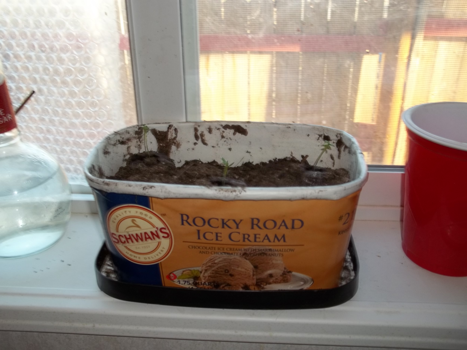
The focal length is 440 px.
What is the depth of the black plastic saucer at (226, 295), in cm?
35.6
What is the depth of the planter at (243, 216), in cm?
33.4
